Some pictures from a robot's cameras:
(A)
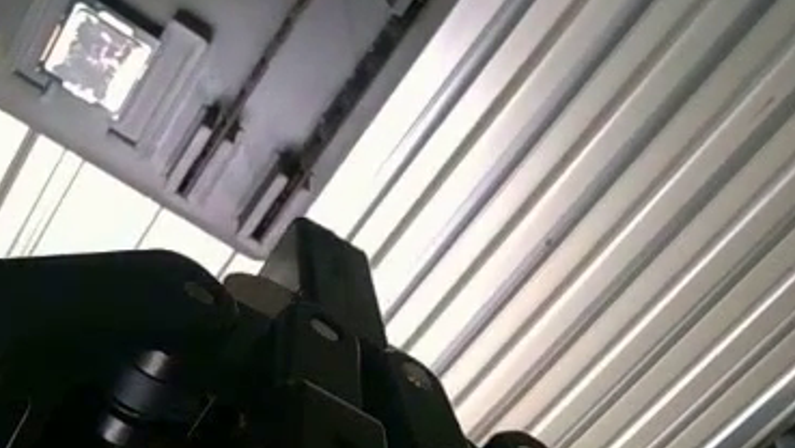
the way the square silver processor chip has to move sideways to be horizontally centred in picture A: right.
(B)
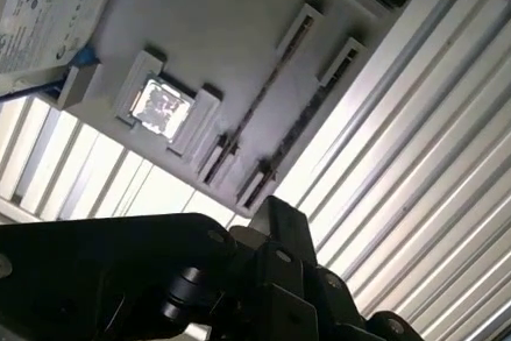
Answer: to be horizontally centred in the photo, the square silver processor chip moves right.
